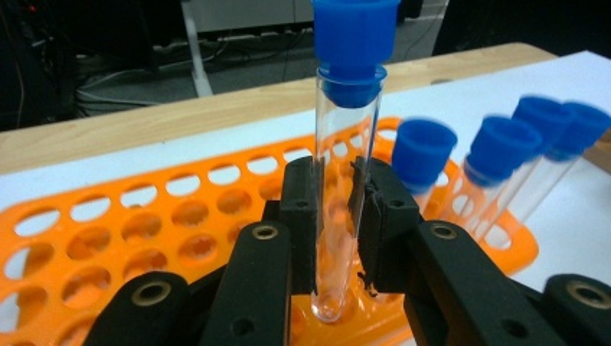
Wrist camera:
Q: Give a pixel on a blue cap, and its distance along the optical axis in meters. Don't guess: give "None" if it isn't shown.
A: column 352, row 90, 0.054 m
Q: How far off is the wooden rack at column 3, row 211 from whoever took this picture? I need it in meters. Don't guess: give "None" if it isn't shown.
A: None
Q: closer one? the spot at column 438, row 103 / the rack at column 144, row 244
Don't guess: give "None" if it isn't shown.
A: The rack at column 144, row 244.
